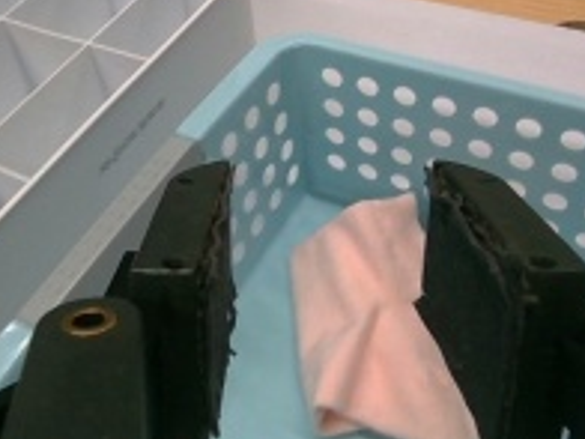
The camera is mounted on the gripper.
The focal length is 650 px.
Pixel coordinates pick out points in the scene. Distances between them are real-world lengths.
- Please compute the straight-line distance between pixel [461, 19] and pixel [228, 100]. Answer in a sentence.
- It's about 0.20 m.
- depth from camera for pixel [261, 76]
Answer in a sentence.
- It's 0.24 m away.
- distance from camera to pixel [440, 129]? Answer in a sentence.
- Its depth is about 0.24 m.
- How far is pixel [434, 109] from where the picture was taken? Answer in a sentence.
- I'd say 0.24 m.
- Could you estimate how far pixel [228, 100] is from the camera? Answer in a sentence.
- The camera is 0.23 m from pixel [228, 100].
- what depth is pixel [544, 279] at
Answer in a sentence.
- I'd estimate 0.07 m.
